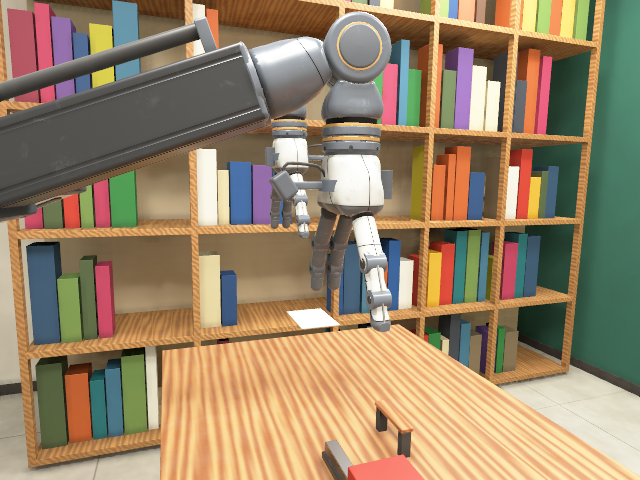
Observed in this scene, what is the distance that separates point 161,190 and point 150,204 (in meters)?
0.09

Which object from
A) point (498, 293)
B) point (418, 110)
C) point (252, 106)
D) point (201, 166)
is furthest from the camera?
point (498, 293)

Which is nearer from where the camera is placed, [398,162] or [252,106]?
[252,106]

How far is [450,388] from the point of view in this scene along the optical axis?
42.33 inches

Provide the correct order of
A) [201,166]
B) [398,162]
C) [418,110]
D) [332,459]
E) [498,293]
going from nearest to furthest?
[332,459], [201,166], [418,110], [498,293], [398,162]

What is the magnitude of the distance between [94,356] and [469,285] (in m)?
2.14

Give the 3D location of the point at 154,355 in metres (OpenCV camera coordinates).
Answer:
(-0.779, 0.543, 2.029)

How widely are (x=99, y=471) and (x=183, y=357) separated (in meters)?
1.05

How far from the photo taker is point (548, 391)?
2.61 m

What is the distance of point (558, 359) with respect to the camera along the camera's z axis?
3.09m

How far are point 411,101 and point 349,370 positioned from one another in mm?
1622

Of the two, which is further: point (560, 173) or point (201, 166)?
point (560, 173)

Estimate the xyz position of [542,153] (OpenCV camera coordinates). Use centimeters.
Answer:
(164.0, -63.8, 318.0)

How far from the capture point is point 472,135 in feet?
7.71

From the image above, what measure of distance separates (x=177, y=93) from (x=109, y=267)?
1.76 m

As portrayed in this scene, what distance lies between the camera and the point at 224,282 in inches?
82.27

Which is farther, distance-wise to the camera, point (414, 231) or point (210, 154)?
point (414, 231)

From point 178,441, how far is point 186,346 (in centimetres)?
167.6

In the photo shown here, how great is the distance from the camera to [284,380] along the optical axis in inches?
43.52

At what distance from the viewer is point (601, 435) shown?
2.16m

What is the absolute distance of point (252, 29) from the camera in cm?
232.4

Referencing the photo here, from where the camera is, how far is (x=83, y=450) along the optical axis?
190.8 cm

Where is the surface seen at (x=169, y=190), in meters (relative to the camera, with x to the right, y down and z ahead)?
(-0.800, -0.263, 2.294)
